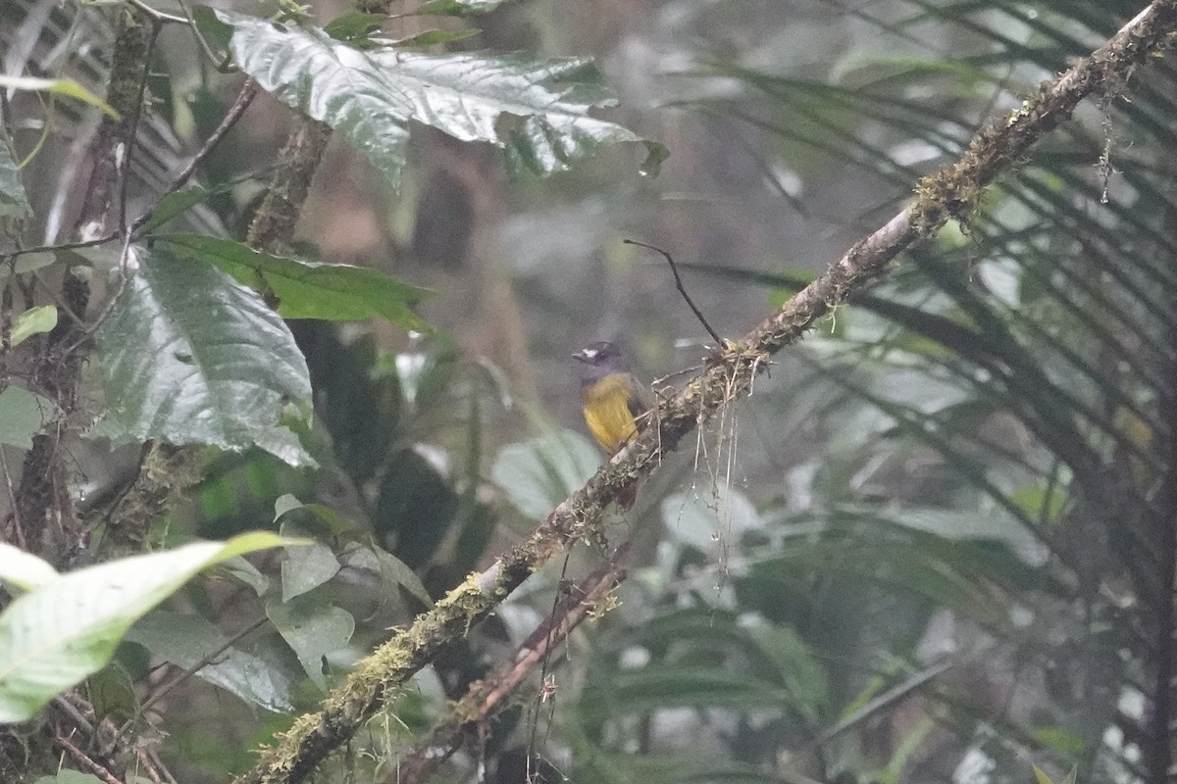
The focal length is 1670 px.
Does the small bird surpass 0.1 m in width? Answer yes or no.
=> No.
